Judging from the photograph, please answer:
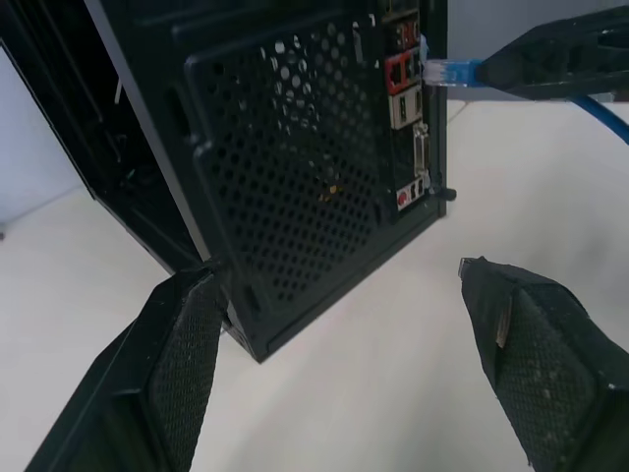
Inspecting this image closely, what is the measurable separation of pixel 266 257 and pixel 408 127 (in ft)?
0.41

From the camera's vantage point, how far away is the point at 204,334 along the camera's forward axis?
0.08 metres

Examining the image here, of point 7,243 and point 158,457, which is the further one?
point 7,243

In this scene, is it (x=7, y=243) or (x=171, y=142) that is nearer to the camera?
(x=171, y=142)

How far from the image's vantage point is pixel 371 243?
26.1 centimetres

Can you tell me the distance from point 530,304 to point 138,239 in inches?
14.10

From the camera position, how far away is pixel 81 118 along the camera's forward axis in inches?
15.76

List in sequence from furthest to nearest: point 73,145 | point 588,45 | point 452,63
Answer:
point 73,145, point 452,63, point 588,45

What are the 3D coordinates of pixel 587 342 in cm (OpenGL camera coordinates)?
(4.3, -1.7, -6.1)

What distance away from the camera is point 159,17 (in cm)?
13.5

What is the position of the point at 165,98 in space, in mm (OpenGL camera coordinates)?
(-57, 53, -146)

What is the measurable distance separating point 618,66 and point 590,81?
0.035 feet

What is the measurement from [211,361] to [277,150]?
119 mm

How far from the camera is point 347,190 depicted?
228 millimetres

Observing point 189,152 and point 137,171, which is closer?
point 189,152

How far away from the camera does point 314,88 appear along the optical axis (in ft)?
0.62

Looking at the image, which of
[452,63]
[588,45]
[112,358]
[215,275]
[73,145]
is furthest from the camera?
[73,145]

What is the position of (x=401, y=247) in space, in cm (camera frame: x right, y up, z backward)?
(6.4, -0.7, -28.6)

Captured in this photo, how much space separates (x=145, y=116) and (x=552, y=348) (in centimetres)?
14.7

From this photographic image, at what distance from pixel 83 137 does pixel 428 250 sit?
37.4 cm

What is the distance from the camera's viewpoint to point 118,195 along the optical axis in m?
0.43

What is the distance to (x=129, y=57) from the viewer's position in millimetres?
134

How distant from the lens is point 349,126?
21.1 cm
